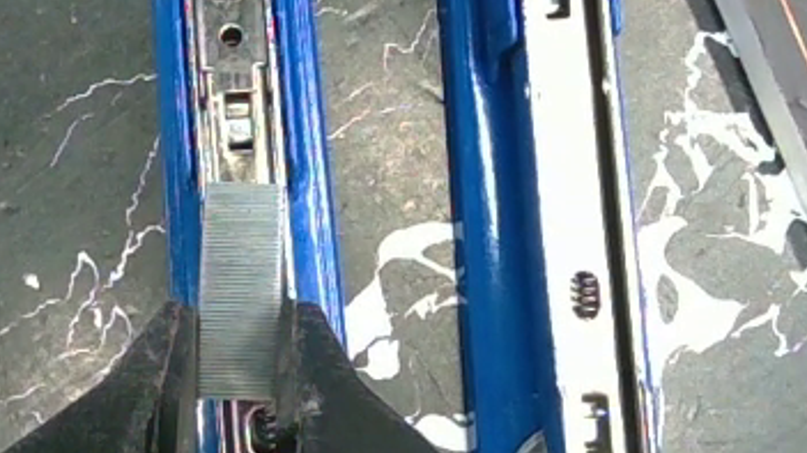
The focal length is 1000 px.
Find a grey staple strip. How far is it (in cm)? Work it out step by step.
Position in the image: (237, 205)
Endpoints: (240, 398), (243, 184)
Span in the image = √((243 − 240)² + (398 − 184)²) = 214 px
Real span ≈ 3.2 cm
Depth = focal length × real span / span in the image = 1000 × 3.2 / 214 = 15.0 cm
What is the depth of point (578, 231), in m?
0.18
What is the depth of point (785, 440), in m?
0.20
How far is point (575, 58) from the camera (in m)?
0.18
